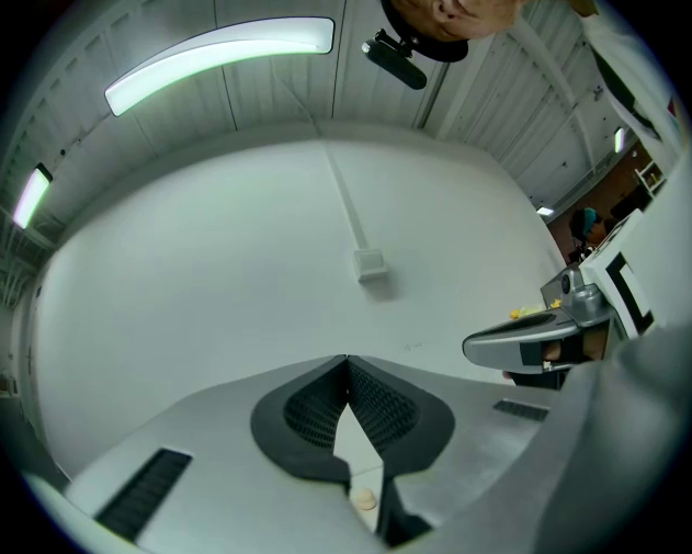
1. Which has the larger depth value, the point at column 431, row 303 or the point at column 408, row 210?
point at column 408, row 210
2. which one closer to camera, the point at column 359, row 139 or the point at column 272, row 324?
point at column 272, row 324
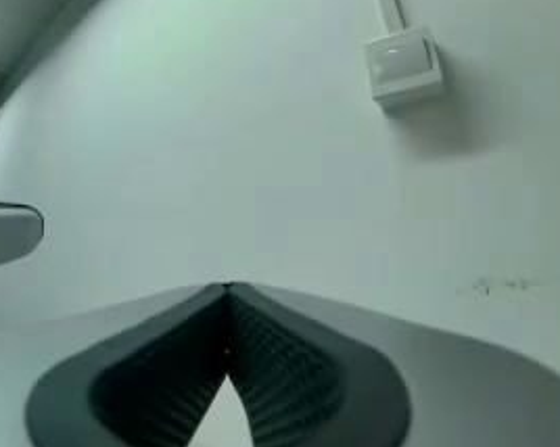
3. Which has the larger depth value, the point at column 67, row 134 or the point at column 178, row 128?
point at column 67, row 134
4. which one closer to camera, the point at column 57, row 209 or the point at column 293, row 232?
point at column 293, row 232
